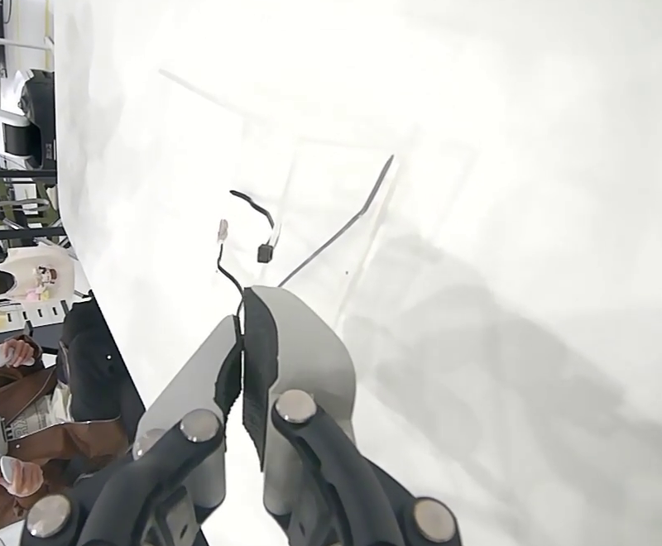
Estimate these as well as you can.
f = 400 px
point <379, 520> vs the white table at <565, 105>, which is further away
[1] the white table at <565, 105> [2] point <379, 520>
1

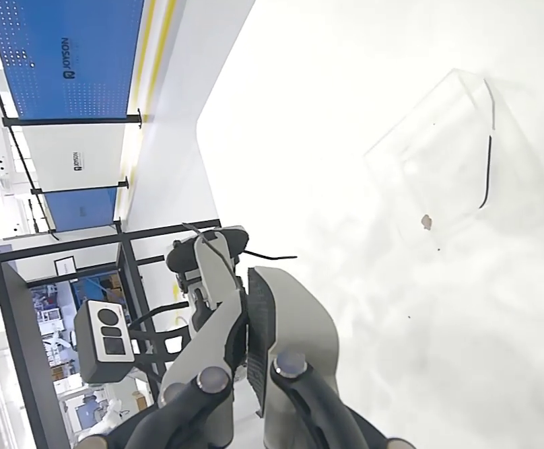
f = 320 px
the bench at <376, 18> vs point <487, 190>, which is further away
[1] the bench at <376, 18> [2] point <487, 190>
1

